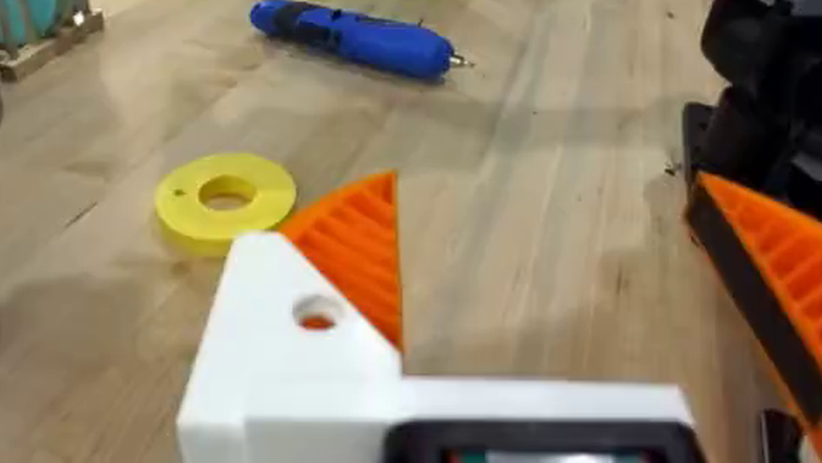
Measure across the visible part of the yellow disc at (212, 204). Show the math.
Physical size ≈ 8.8 cm
Edge pixels: (166, 232), (279, 167)
Size in pixels = √((279 - 166)² + (232 - 167)²) = 130 px
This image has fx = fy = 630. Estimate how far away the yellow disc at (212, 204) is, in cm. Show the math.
Depth = focal length × physical size / size in pixels = 630 × 8.8 / 130 = 42.6 cm
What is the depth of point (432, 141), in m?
0.51
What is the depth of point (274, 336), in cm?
12.6
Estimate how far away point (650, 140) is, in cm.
54.0
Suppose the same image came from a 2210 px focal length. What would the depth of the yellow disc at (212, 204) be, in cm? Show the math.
Depth = focal length × physical size / size in pixels = 2210 × 8.8 / 130 = 149.6 cm
